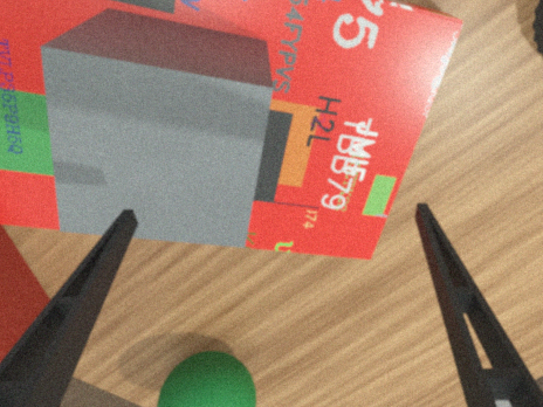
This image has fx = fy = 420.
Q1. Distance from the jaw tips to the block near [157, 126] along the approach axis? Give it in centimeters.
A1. 1.6cm.

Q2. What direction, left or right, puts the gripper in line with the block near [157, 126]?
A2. Left.

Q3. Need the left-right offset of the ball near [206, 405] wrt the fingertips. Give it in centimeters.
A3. Left 4.9cm.

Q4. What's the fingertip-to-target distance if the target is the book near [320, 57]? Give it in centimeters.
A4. 7.6cm.

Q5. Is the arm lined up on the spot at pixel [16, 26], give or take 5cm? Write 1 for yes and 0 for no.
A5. 0

